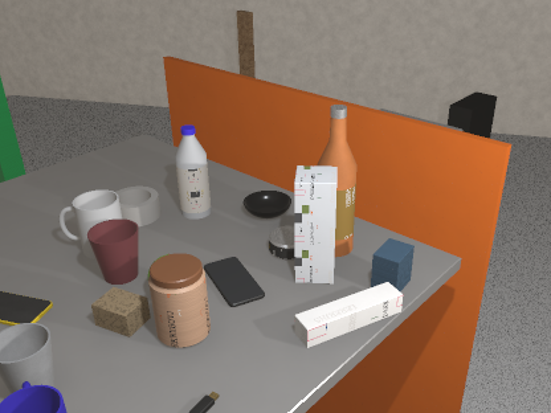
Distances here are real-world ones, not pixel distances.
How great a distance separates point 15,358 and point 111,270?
24.8 cm

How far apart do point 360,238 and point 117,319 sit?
1.728 feet

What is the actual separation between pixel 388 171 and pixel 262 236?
1.109ft

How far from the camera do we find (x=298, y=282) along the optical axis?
3.604 feet

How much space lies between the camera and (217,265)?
1.14 meters

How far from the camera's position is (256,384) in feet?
2.87

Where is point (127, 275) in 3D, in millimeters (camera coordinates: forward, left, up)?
(1104, 275, -132)

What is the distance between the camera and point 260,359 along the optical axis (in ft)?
3.02

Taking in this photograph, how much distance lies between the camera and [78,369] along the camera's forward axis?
91.3 cm

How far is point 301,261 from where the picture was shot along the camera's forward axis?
1075 millimetres

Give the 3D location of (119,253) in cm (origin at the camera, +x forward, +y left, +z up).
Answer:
(106.7, 28.0, -8.7)

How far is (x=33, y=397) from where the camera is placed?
790mm

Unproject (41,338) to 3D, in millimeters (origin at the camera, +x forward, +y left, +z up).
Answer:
(877, 345, -197)

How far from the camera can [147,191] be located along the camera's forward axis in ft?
4.42

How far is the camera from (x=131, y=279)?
1.12 meters
